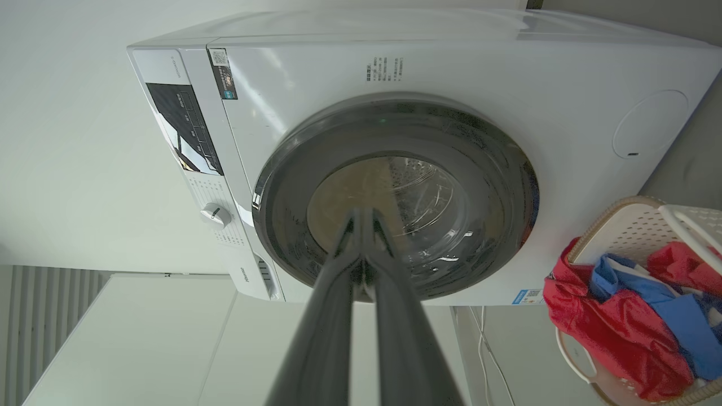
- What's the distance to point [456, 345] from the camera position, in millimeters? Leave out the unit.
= 1288
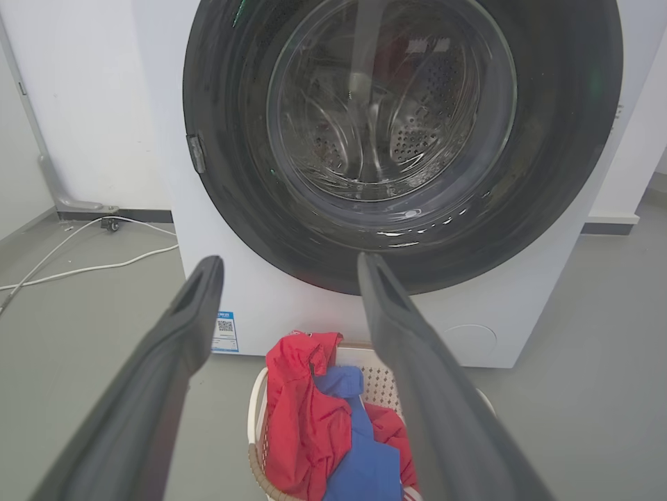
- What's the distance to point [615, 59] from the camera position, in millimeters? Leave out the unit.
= 350
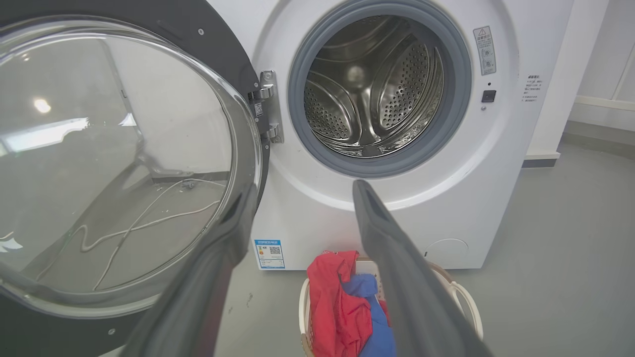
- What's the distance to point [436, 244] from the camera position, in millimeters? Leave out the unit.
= 608
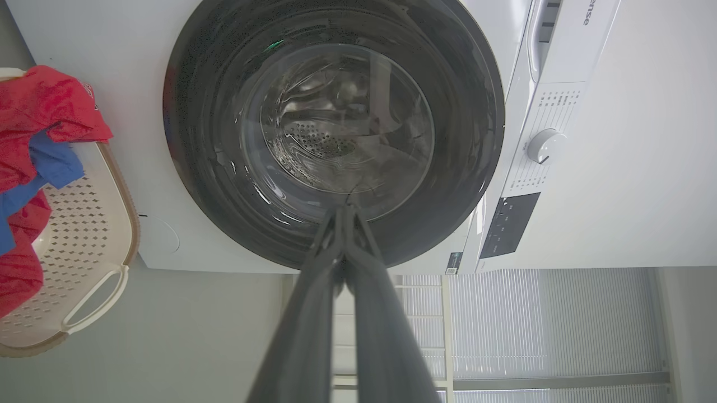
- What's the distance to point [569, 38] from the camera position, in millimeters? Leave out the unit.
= 360
